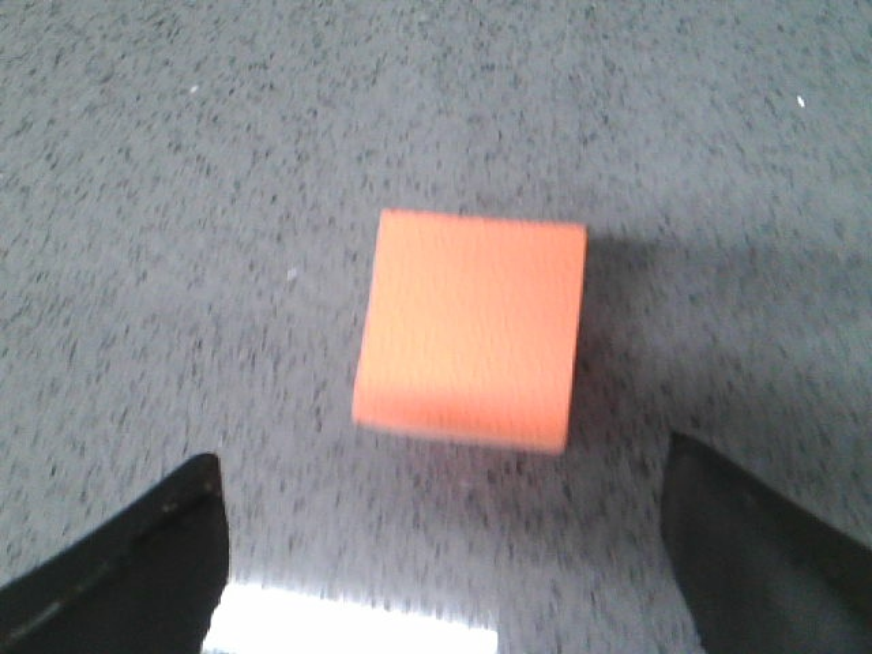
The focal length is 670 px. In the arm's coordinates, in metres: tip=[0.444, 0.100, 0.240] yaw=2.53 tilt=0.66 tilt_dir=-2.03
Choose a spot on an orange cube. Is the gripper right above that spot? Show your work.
Orange cube: pixel (470, 334)
Going straight down, the gripper lands at: (490, 503)
Gap right in the picture ≈ -0.001 m
Gap up in the picture ≈ 0.045 m
Picture right, in the arm's axes = (cos(yaw), sin(yaw)) = (cos(2.53), sin(2.53)) = (-0.819, 0.574)
Picture up, in the arm's axes = (-sin(yaw), cos(yaw)) = (-0.574, -0.819)
Move = gap right × picture right + gap up × picture up = -0.001 × (-0.819, 0.574) + 0.045 × (-0.574, -0.819) = (-0.025, -0.037) m
New position = tip + move = (0.444, 0.100) + (-0.025, -0.037) = (0.419, 0.063) m
Distance to move = √((-0.025)² + (-0.037)²) = 0.045 m
Lined up (within 0.02 m)? 0.045 ≥ 0.02, so no
